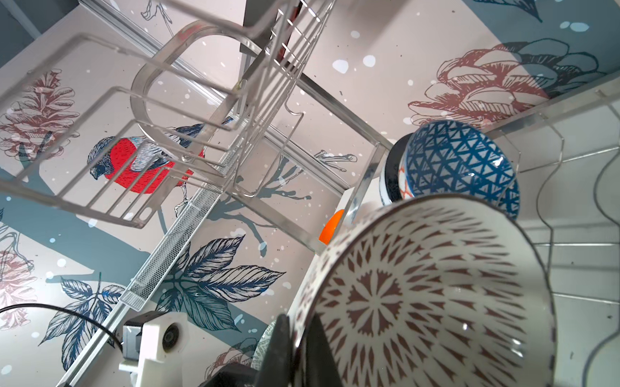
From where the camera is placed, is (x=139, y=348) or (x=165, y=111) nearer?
(x=139, y=348)

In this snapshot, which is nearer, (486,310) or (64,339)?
(486,310)

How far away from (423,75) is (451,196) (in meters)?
0.390

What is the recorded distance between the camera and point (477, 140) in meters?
0.264

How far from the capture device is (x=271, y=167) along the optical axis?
0.784 meters

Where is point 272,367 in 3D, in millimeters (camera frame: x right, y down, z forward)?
(-11, 45, 68)

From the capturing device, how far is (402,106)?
0.491m

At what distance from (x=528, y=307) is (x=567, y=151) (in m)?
0.256

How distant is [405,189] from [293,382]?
0.196 meters

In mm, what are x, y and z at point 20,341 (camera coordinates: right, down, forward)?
(-635, 304, 506)

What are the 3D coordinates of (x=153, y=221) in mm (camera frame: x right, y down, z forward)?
(-426, 71, 637)

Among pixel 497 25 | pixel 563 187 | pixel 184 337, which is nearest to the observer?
pixel 184 337

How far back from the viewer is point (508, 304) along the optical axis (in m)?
0.123

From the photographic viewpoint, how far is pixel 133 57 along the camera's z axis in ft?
2.236

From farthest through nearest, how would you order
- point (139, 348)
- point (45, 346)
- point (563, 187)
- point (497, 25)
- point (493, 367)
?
point (45, 346)
point (497, 25)
point (563, 187)
point (139, 348)
point (493, 367)

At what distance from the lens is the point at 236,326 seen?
669 millimetres

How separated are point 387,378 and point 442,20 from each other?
0.415 meters

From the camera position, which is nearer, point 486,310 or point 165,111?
point 486,310

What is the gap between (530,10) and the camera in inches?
11.74

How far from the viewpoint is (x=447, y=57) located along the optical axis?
1.254 ft

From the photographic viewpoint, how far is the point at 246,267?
0.706m

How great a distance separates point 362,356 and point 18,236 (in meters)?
0.815

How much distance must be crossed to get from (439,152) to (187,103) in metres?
0.713
